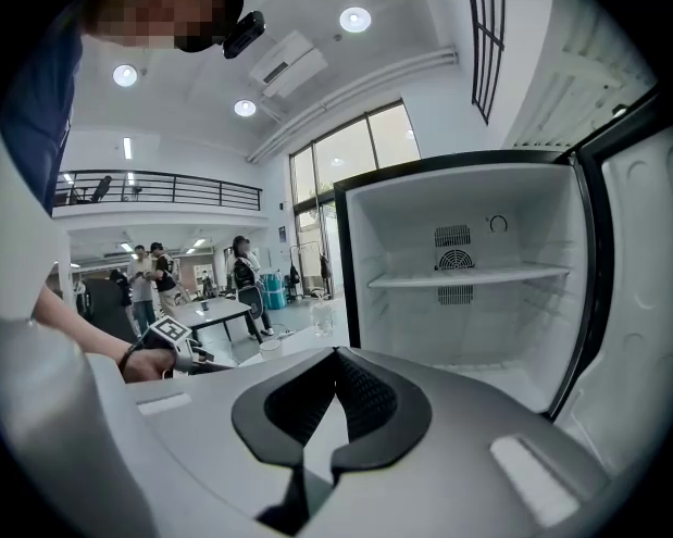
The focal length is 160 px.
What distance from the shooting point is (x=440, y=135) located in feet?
6.24

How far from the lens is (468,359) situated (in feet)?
1.10

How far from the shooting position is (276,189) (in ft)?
12.67

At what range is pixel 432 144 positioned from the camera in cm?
201.8

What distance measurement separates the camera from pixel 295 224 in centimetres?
399.2

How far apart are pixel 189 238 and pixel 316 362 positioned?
562.9 cm

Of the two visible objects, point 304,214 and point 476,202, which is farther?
point 304,214

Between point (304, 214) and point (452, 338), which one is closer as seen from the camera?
point (452, 338)

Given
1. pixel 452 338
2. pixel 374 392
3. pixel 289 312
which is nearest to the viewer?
pixel 374 392

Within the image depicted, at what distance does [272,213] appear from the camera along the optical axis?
403.3 cm

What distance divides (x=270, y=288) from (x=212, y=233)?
243.3 centimetres

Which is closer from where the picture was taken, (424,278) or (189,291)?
(424,278)

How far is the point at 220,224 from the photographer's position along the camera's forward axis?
3.44 m

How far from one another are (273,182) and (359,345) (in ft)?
15.33

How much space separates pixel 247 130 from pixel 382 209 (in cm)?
519.7

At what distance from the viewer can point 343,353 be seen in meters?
0.10

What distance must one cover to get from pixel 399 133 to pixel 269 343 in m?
3.67

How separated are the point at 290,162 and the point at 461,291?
4747 millimetres

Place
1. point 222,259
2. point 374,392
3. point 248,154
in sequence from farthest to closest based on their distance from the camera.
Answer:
point 222,259 → point 248,154 → point 374,392

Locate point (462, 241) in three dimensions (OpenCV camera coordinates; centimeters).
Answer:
(30.0, -6.5, 33.6)

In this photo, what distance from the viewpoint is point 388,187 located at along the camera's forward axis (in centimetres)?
22.7

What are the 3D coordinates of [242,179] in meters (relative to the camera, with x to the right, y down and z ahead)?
(-2.448, -2.339, 3.699)

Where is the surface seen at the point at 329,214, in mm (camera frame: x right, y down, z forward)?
(-149, -1241, 3666)
